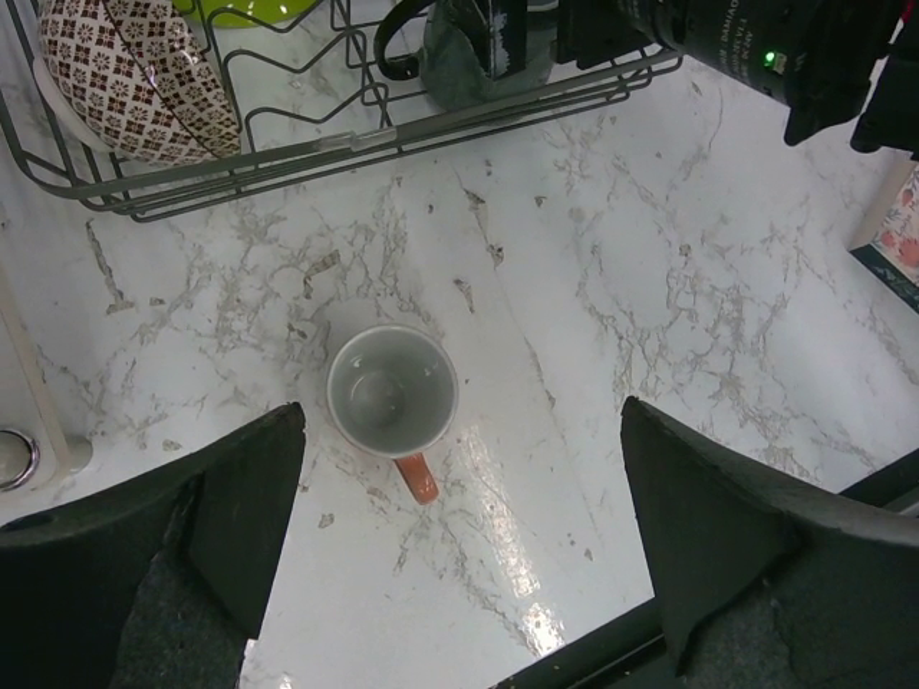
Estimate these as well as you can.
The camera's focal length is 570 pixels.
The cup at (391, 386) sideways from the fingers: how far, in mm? left 48 mm
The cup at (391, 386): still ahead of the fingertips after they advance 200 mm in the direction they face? no
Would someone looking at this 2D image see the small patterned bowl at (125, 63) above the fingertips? yes
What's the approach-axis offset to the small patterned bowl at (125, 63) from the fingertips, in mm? 175 mm
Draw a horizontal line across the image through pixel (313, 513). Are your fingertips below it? no
